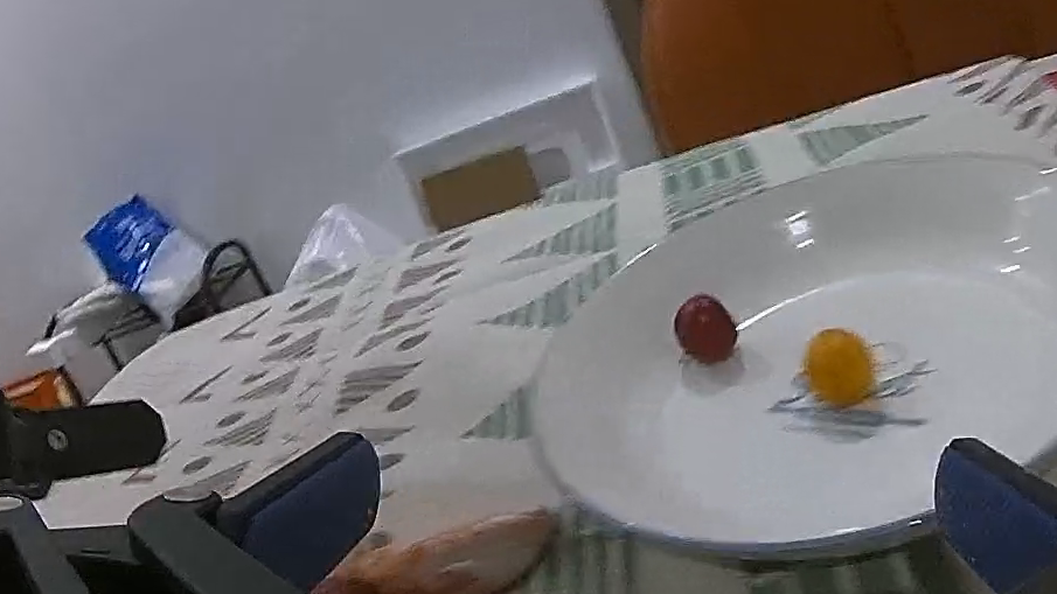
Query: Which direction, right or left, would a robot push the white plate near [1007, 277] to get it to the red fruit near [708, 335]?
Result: left
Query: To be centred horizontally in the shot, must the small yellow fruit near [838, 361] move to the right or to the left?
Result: left
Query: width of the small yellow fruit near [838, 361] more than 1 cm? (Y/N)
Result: Y
